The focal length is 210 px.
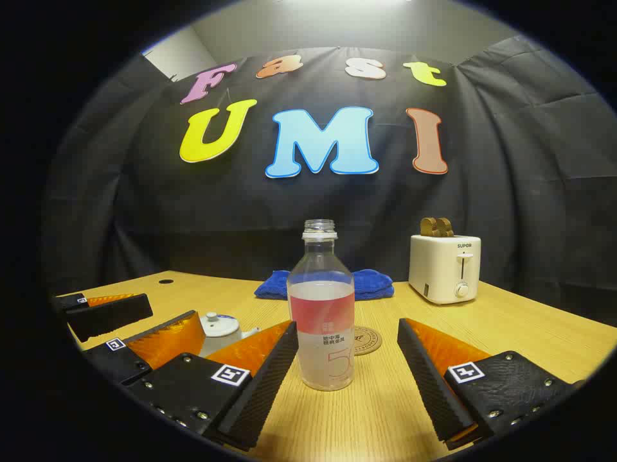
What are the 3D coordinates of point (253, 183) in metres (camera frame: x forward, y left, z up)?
(0.631, 0.182, 0.173)

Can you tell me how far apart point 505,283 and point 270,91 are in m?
1.33

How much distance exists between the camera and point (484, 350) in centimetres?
15.6

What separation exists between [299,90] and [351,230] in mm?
655

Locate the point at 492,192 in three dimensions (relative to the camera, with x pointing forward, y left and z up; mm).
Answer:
(529, -686, 181)

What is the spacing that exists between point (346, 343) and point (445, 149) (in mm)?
763

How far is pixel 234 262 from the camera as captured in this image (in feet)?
2.15

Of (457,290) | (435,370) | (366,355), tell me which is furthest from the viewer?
(457,290)

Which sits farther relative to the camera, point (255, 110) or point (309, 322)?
point (255, 110)

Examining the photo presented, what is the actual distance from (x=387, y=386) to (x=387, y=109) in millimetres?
859

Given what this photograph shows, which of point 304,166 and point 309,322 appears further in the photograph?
point 304,166

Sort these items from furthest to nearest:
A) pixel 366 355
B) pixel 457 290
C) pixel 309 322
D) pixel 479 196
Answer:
pixel 479 196
pixel 457 290
pixel 366 355
pixel 309 322

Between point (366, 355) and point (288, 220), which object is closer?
point (366, 355)

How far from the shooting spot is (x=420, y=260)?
0.45m

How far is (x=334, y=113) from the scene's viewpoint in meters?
0.61

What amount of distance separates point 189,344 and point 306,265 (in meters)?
0.12

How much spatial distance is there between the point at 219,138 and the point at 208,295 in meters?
0.60

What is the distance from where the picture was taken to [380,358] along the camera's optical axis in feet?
0.70

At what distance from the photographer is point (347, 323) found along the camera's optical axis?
6.22 inches

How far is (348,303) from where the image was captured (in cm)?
16.0

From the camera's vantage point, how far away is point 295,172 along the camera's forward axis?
2.017 ft

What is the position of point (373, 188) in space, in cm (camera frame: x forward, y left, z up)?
(59.5, -19.7, 14.9)

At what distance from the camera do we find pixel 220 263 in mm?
662
